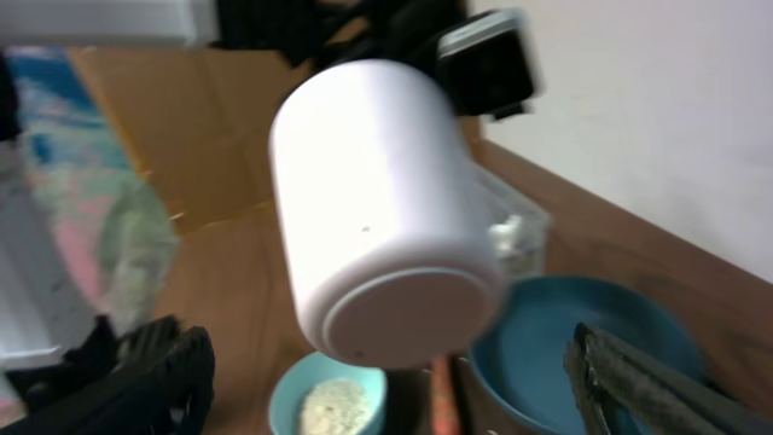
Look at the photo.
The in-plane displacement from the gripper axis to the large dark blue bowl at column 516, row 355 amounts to 14.8 cm right and 25.4 cm down.
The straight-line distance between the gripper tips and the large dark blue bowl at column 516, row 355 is 39.4 cm.
